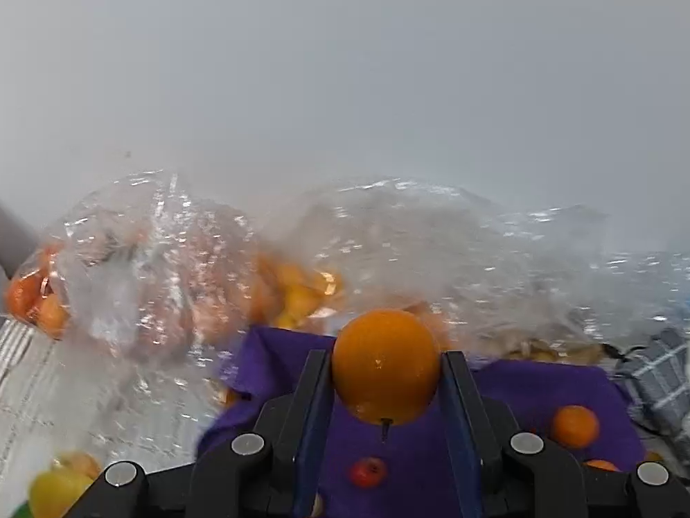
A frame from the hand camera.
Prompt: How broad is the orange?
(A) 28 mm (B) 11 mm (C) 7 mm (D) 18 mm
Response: A

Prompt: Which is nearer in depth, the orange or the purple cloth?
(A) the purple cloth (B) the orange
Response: B

